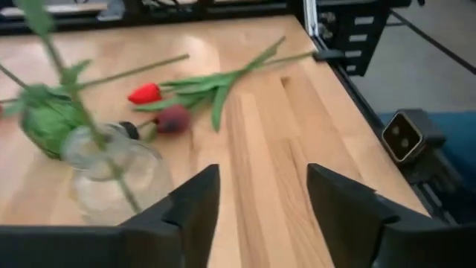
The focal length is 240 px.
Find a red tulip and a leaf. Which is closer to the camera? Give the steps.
Red tulip: pixel (146, 95), depth ≈ 33.4 cm
Leaf: pixel (39, 19), depth ≈ 16.0 cm
Depths: 16.0 < 33.4
Closer to the camera: leaf
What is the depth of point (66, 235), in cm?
3.5
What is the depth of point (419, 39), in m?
2.145
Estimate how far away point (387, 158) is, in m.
0.281
